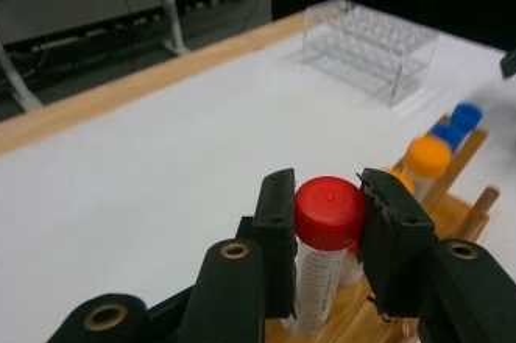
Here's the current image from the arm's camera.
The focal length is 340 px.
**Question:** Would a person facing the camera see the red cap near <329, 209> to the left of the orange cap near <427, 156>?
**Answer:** no

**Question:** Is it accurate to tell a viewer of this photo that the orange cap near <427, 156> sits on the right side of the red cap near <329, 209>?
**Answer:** yes

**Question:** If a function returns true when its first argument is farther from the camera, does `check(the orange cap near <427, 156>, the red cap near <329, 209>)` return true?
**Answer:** yes

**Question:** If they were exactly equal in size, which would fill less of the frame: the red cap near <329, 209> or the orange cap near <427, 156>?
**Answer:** the orange cap

